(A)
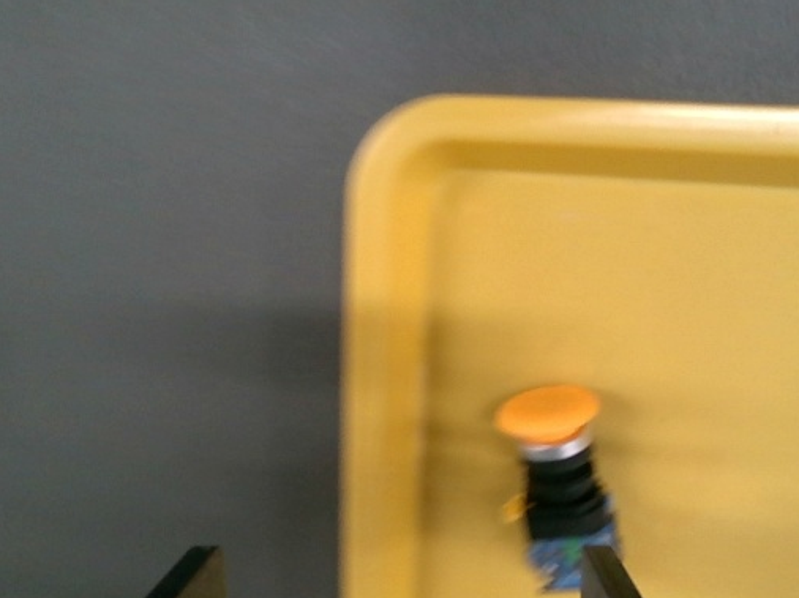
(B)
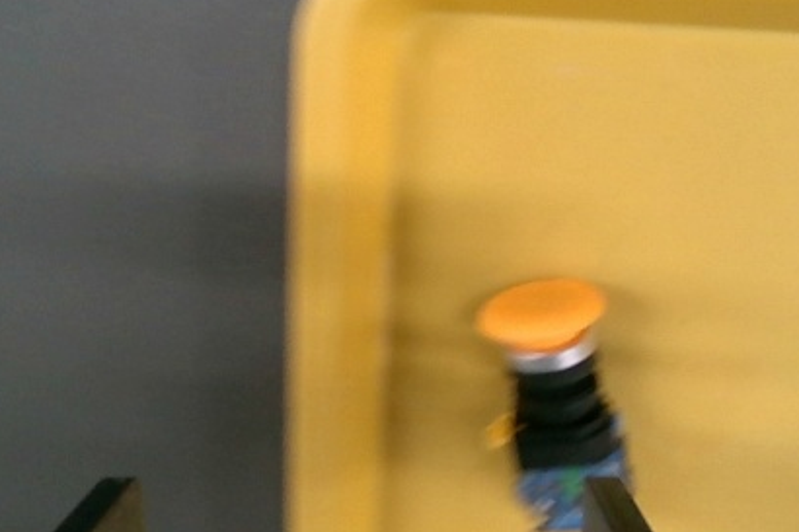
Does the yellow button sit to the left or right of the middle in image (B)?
Right.
